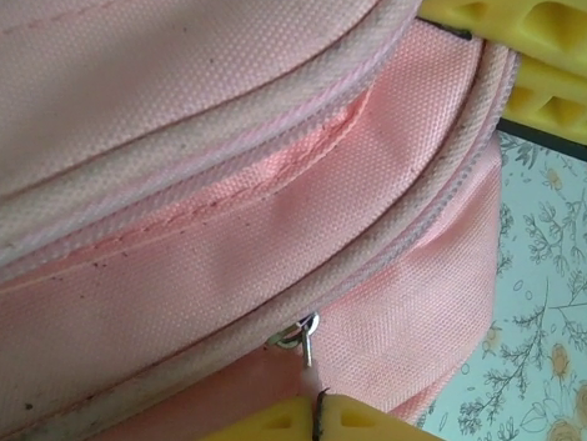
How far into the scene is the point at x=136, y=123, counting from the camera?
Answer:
about 6.7cm
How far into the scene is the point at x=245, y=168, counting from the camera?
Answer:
about 8.0cm
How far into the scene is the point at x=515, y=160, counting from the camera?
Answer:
about 33.7cm
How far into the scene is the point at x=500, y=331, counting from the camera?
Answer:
about 28.7cm
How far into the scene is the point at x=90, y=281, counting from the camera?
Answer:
about 7.9cm
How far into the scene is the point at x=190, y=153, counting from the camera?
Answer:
about 6.8cm
